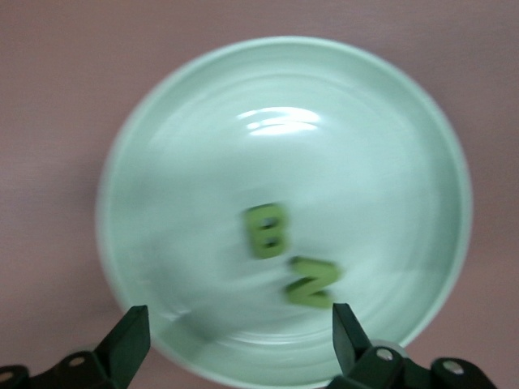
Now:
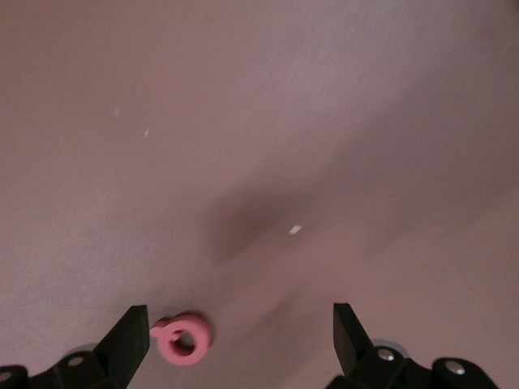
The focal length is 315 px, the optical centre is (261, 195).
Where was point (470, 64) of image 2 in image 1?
[61, 317]
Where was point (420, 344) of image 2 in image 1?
out of view
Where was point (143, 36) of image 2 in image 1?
out of view
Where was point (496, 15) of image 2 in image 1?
[94, 287]
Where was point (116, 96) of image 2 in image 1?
out of view
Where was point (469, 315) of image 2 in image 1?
out of view
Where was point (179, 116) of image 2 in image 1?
out of view
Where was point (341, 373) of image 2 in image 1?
on the gripper
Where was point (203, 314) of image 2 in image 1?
out of view
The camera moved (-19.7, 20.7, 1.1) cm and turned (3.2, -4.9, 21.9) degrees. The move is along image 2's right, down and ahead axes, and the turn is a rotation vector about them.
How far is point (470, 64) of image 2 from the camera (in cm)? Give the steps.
In image 1: (61, 317)
Lens distortion: small
With the camera's turn undone = (61, 317) rotated by (-3.2, 4.9, -21.9) degrees = (152, 392)
Parallax in y = 392 - 64 = 328 px
Pixels from centre = 392 - 195 = 197 px
Depth = (focal length * move down - pixels from centre * move ahead) / parallax = (315 * 20.7 - 197 * 1.1) / 328 = (6520.5 - 216.7) / 328 = 6303.8 / 328 = 19.2 cm
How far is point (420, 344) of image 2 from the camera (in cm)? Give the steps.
In image 1: out of view, so can't triangulate
Depth by eye ~ 21.0 cm
